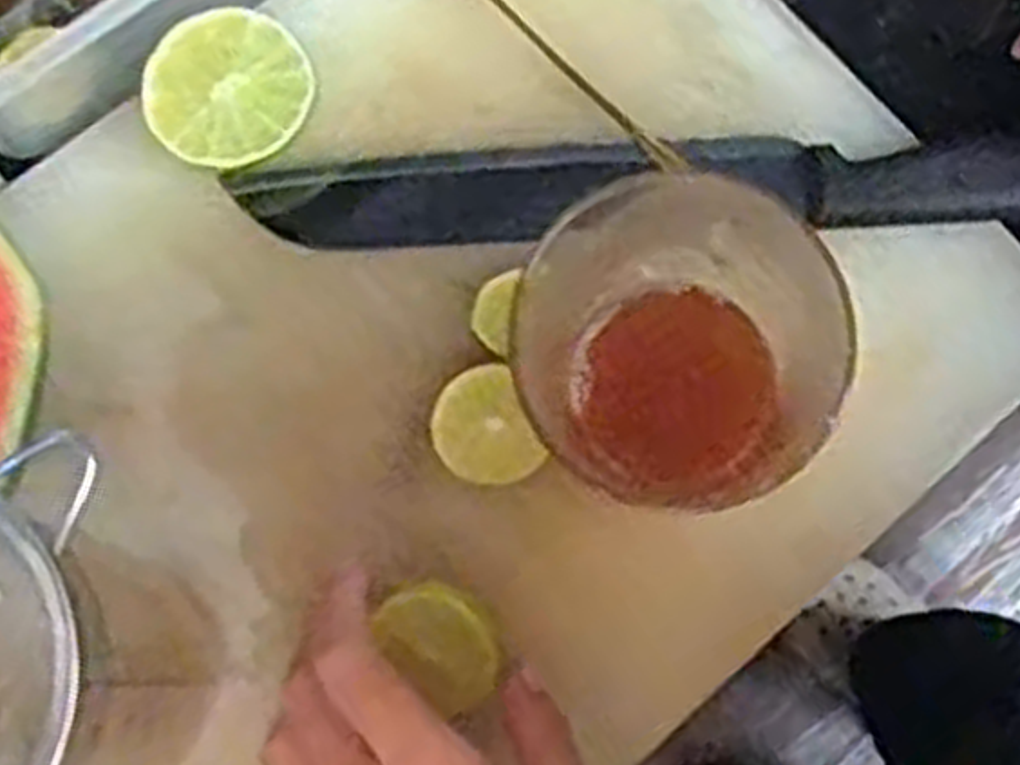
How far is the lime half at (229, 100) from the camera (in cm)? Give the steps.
Endpoints: (140, 91), (317, 90)
Physical span: about 6.3 cm
Span in the image = sqrt((317 - 140)^2 + (91 - 90)^2) = 177 px
Focal length: about 1430 px
Distance from the camera = focal length * physical span / span in the image = 1430 * 6.3 / 177 = 50.9 cm
